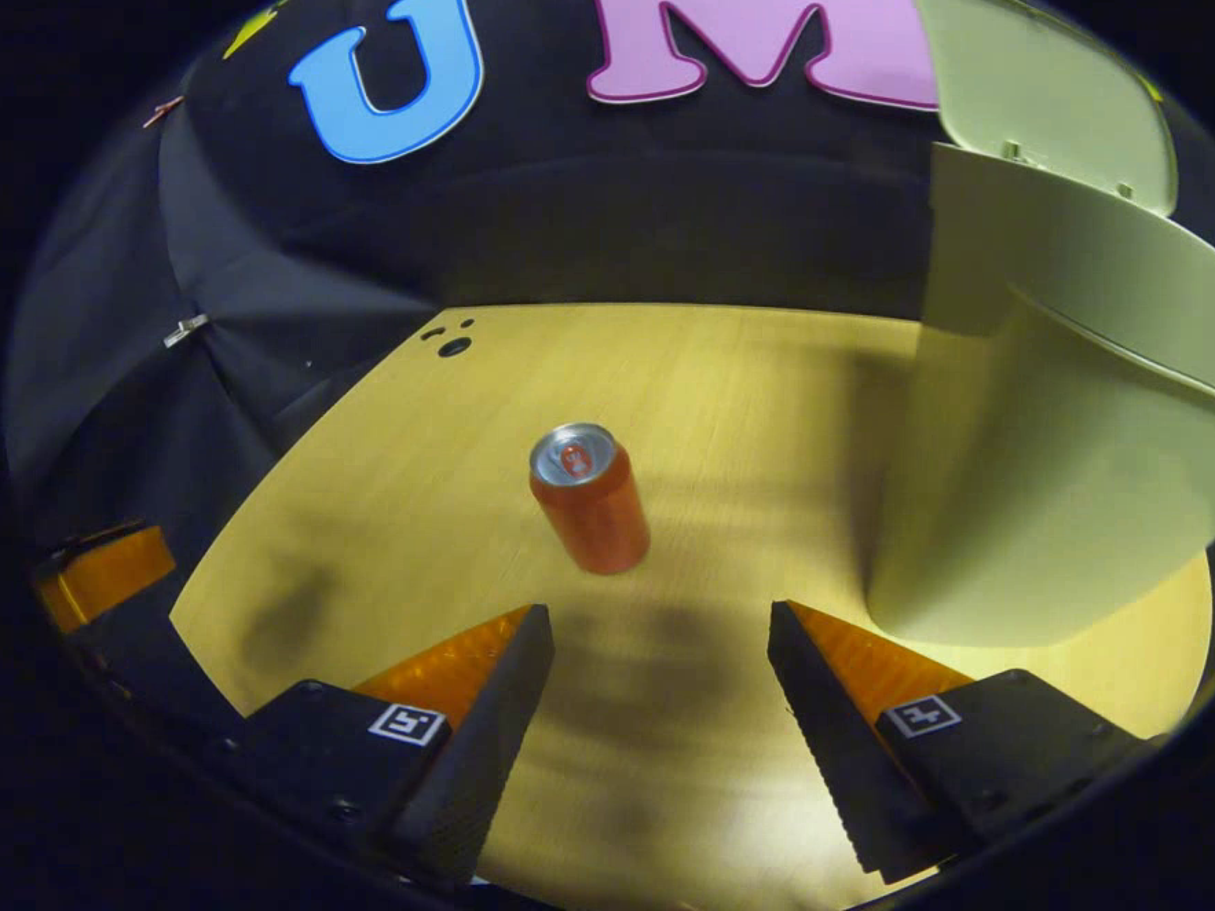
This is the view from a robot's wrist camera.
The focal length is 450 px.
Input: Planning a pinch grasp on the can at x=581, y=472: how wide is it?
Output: My estimate is 2.2 inches.
